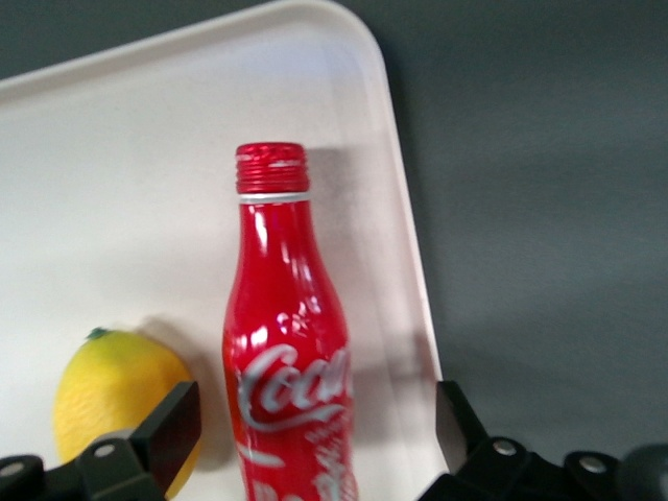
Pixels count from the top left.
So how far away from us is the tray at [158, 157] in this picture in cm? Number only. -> 18.7
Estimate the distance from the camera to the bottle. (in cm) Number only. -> 14.0
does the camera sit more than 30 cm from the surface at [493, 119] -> no
